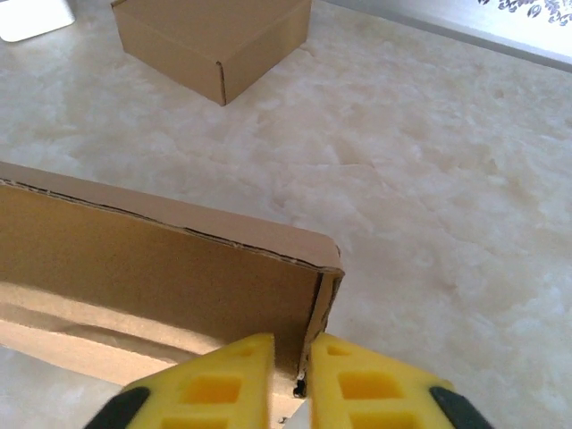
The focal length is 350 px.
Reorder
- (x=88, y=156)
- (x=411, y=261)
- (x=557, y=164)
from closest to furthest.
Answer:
(x=411, y=261) → (x=88, y=156) → (x=557, y=164)

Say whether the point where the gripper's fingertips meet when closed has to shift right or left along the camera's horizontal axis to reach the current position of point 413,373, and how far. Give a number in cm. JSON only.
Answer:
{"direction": "right", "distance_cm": 2.5}

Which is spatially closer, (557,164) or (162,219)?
(162,219)

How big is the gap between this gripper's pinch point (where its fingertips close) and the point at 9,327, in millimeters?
92

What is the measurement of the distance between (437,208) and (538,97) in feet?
0.72

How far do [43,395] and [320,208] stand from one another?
23.7cm

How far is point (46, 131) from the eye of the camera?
0.33 meters

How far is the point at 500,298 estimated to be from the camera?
273 mm

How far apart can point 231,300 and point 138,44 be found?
381mm

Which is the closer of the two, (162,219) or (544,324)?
(162,219)

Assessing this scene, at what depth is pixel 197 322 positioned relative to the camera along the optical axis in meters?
0.09

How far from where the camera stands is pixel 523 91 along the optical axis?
1.326 feet

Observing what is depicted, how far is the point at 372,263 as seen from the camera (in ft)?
0.93

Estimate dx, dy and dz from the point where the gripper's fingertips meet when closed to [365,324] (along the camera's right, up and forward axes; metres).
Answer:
(0.057, -0.043, 0.164)

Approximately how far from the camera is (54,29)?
1.361 feet

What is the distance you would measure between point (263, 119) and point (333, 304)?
19.9cm

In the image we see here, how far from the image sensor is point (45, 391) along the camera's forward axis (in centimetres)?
22.4

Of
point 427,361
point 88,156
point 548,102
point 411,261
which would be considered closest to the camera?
point 427,361

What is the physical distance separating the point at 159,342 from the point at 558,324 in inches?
11.77

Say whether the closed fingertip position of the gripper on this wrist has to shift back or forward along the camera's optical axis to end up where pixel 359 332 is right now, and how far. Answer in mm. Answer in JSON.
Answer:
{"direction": "forward", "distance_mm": 161}

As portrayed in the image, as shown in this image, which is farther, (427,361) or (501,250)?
(501,250)

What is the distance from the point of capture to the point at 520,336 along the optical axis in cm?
25.9

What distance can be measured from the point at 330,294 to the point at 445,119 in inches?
13.89

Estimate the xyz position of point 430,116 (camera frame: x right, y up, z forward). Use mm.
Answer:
(154, 109, 374)

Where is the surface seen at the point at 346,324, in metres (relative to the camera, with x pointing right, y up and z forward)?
(0.044, -0.078, 0.257)

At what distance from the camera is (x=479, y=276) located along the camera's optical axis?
28.2 centimetres

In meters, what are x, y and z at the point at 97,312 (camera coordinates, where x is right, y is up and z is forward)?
(-0.051, -0.025, 0.094)
